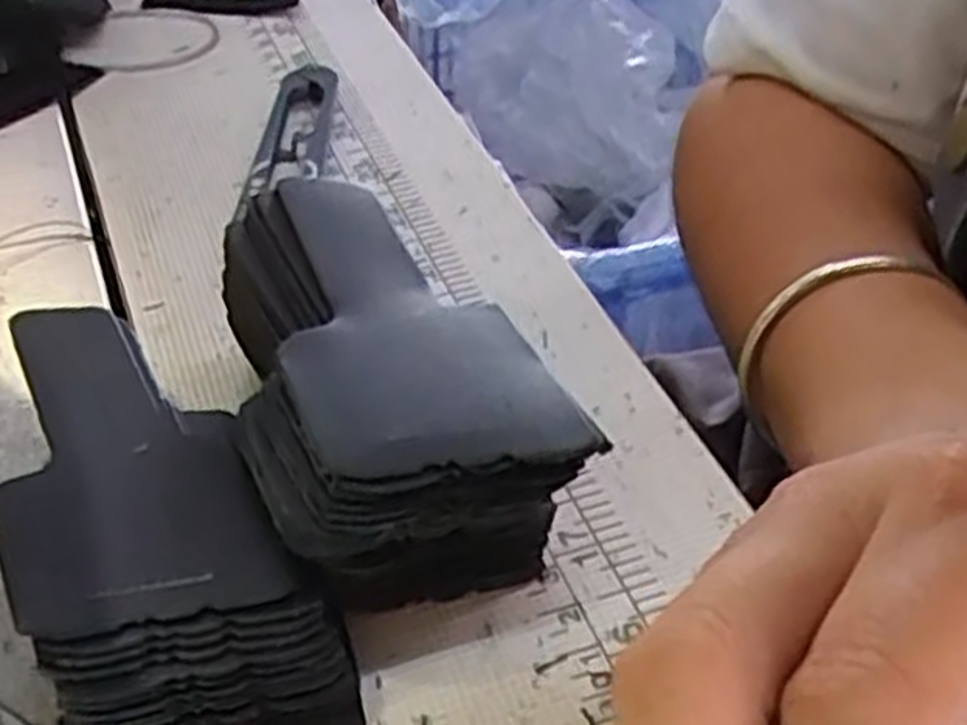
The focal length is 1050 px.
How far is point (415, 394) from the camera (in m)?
0.194
